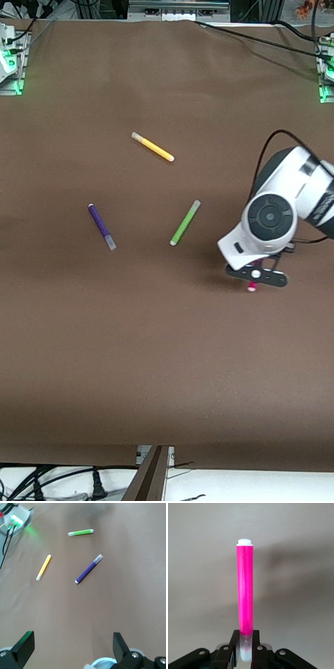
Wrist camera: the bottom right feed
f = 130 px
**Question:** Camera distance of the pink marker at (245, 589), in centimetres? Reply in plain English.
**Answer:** The pink marker at (245, 589) lies at roughly 12.9 centimetres from the camera.

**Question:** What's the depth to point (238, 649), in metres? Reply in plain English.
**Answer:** The distance between the lens and point (238, 649) is 0.144 metres.

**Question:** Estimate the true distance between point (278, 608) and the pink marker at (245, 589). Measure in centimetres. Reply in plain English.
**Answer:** From point (278, 608) to the pink marker at (245, 589) it is 12.5 centimetres.

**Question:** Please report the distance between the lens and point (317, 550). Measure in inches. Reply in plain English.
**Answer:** Seen from the camera, point (317, 550) lies at a depth of 7.6 inches.

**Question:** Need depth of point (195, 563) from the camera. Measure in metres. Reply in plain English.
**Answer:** In this image, the depth of point (195, 563) is roughly 0.226 metres.

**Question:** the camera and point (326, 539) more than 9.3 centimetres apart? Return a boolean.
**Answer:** true

